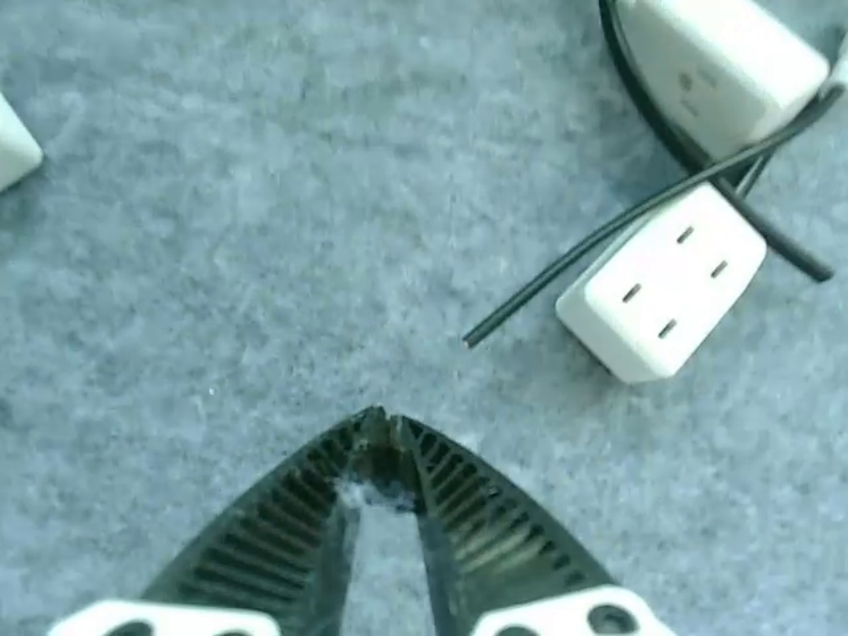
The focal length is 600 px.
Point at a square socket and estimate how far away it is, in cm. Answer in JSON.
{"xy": [663, 284], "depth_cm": 14.5}
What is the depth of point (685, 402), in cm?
16.2
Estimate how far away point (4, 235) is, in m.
0.154
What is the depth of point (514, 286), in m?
0.164
